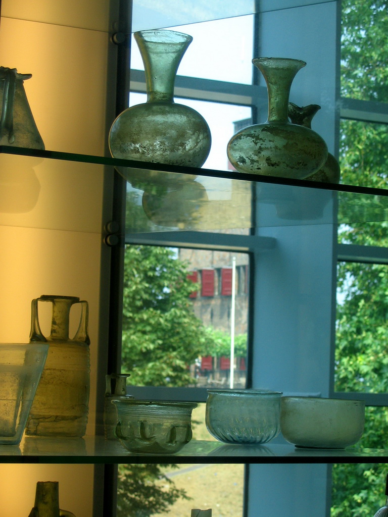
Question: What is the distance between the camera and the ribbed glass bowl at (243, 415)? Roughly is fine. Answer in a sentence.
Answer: Measured from the camera, the ribbed glass bowl at (243, 415) is 5 feet away.

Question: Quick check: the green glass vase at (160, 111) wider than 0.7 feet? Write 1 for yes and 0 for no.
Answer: 0

